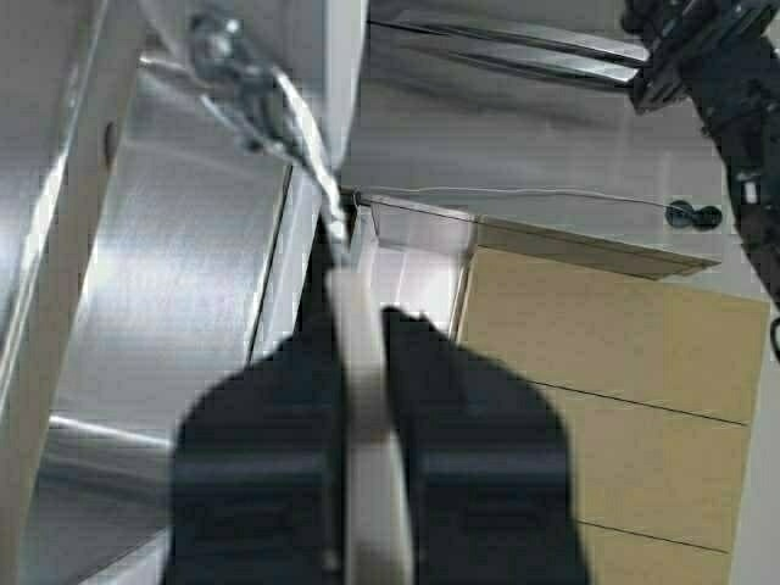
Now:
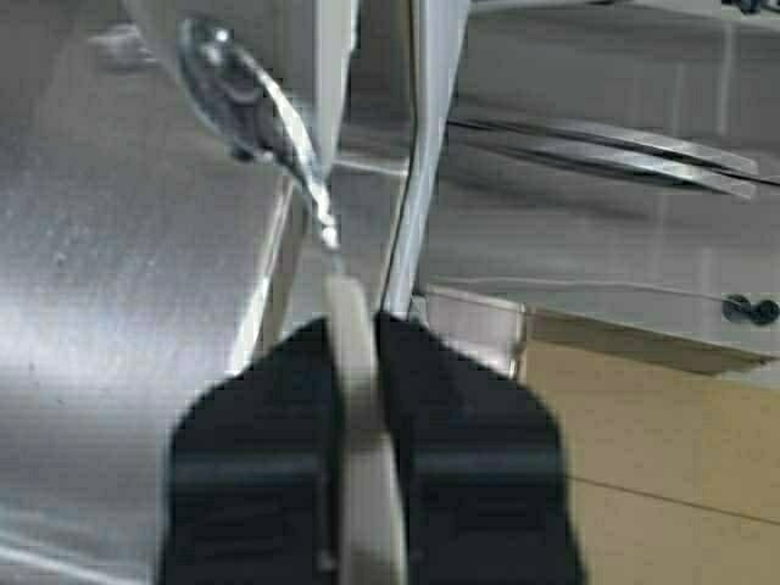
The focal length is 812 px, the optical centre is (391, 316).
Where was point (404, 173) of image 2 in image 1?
hidden
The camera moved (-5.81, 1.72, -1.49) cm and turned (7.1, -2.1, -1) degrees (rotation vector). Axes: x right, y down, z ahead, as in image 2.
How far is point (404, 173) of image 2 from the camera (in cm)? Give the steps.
Match in image 1: hidden, so can't triangulate
Estimated depth ≈ 70.5 cm
